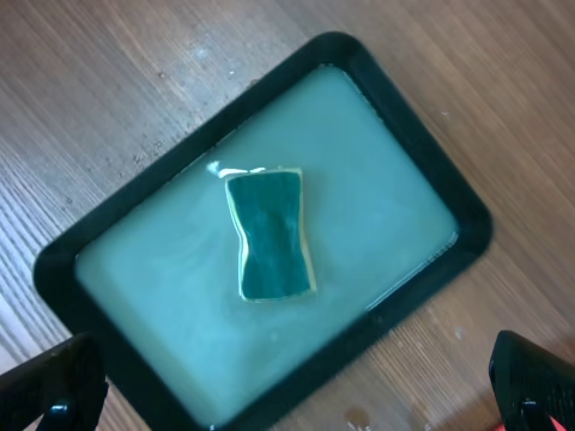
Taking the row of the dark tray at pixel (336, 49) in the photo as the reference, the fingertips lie below it.
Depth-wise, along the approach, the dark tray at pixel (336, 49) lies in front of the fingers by 10 inches.
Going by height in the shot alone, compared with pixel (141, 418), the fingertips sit higher.
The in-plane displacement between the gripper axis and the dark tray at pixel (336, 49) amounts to 1 inch right and 2 inches up.
